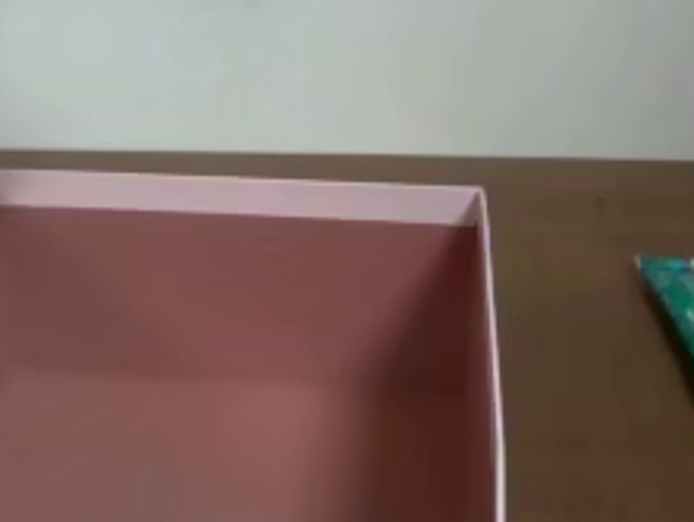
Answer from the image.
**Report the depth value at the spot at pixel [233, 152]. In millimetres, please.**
Depth: 635 millimetres.

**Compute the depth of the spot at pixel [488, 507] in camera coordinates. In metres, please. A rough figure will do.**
I'd say 0.25 metres.

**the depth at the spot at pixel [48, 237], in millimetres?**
Looks like 390 millimetres.

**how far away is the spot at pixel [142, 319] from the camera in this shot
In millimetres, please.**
Close to 409 millimetres.

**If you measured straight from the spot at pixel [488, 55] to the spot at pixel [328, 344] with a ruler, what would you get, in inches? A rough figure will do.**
I get 10 inches.

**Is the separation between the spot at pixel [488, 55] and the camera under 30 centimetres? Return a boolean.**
False

